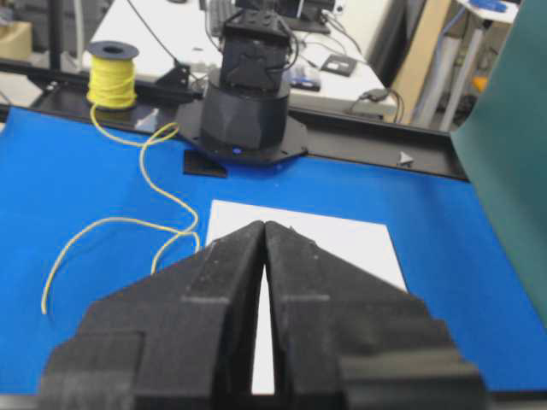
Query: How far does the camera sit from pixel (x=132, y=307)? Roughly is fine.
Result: 0.08 meters
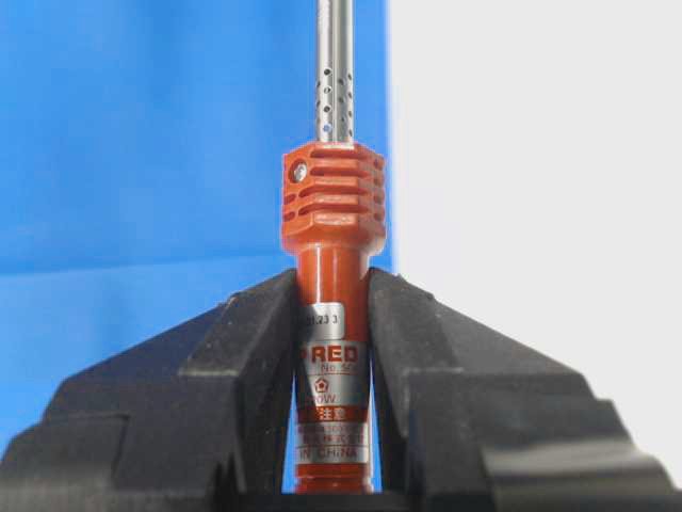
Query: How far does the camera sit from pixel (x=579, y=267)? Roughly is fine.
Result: 0.23 meters
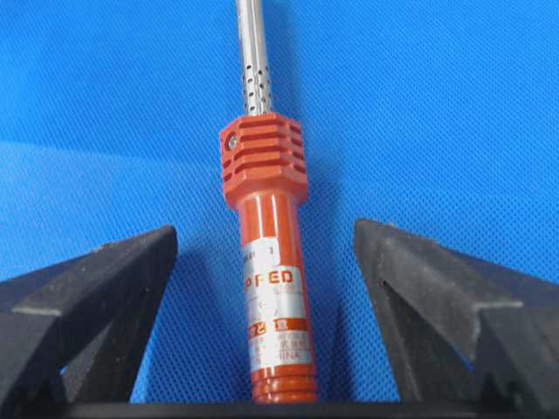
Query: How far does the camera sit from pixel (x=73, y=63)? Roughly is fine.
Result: 0.20 meters
